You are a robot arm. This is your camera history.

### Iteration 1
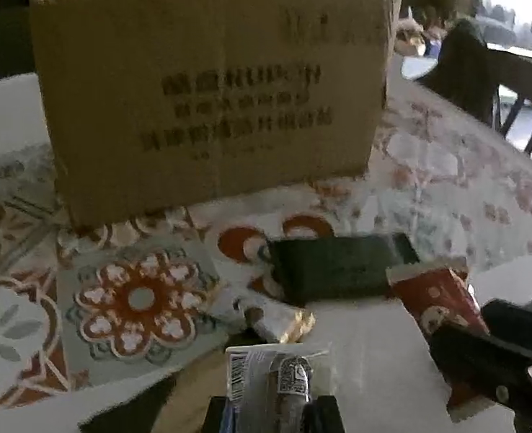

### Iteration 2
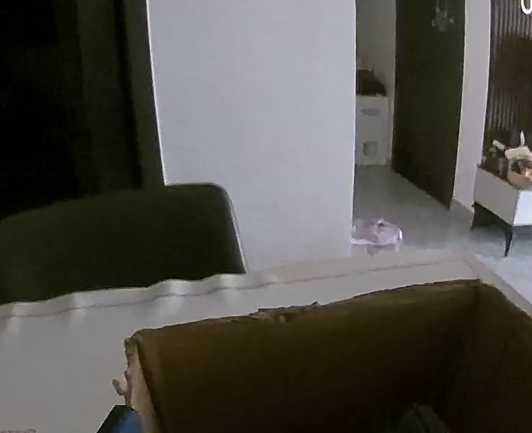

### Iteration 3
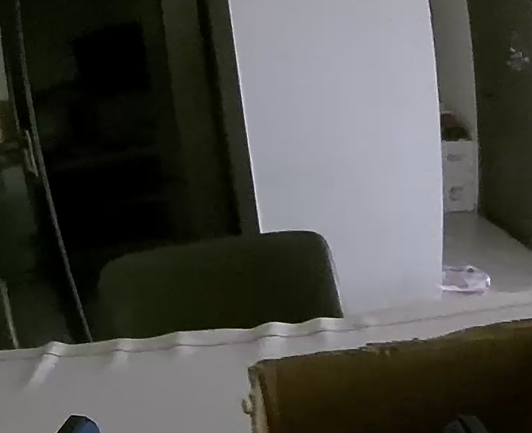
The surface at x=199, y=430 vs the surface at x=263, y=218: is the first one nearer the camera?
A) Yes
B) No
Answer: A
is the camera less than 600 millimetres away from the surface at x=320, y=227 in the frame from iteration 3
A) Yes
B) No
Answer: B
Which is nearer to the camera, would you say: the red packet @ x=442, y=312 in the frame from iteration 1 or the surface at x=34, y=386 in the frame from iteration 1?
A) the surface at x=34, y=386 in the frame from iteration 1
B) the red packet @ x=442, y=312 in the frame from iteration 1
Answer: B
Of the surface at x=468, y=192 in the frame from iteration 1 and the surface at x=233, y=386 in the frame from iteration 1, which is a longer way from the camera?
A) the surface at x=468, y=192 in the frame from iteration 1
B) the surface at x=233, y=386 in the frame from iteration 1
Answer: A
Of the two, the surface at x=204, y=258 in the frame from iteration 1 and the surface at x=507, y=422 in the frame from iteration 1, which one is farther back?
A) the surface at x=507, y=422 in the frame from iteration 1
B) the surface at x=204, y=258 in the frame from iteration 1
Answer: B
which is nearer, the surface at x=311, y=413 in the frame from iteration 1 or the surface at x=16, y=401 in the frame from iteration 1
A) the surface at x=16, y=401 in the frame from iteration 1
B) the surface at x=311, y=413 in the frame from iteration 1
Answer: B
